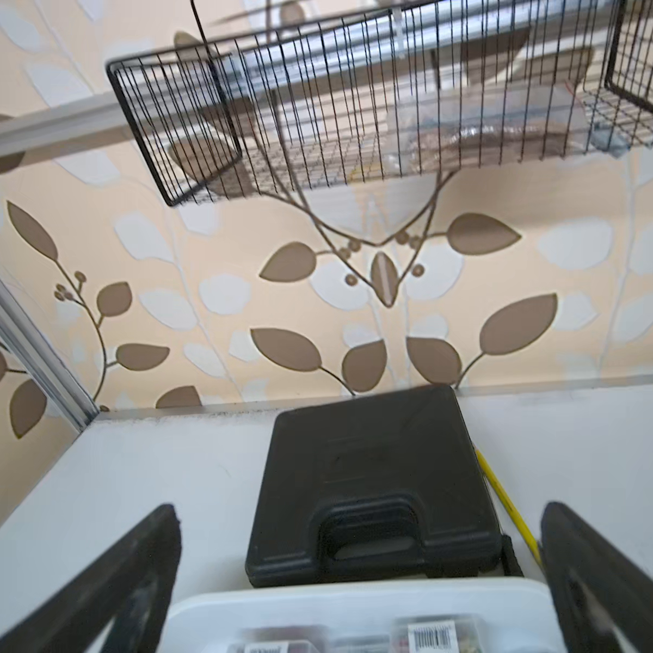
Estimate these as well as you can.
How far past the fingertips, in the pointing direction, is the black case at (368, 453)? 23.1 cm
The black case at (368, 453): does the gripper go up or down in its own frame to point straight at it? down
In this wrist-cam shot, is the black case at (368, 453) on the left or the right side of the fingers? right
